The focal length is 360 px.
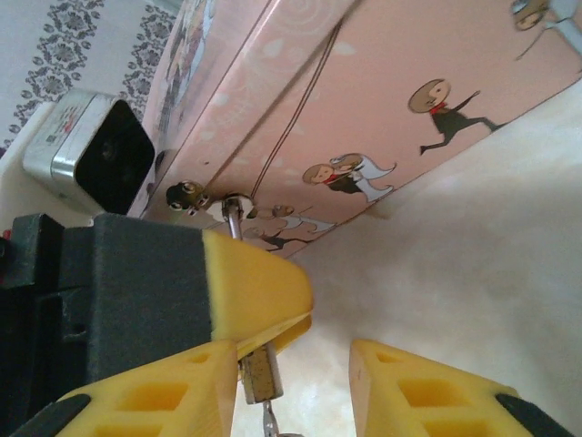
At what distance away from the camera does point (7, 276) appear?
0.097 m

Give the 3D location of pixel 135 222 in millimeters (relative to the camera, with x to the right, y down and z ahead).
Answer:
(-45, 0, 104)

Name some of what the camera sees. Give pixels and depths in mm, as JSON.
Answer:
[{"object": "padlock", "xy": [259, 375], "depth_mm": 112}, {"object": "key", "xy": [270, 421], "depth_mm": 120}]

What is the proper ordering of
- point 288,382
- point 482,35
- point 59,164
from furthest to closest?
point 288,382, point 59,164, point 482,35

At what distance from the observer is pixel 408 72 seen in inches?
3.72

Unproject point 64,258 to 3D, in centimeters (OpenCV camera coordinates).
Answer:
(-6.7, 1.1, 10.5)

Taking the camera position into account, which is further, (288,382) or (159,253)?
(288,382)

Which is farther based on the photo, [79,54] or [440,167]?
[79,54]

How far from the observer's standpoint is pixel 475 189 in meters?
0.120

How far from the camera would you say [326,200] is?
15.0cm

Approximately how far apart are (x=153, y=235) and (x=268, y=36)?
0.202 ft

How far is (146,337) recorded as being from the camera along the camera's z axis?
0.091m

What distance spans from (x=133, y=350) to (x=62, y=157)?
81 millimetres

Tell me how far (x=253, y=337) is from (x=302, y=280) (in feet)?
0.091

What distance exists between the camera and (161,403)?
72 mm

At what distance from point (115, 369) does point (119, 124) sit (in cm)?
10.1

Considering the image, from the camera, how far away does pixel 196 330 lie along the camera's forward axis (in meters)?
0.093

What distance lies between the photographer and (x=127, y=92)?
2.151 ft
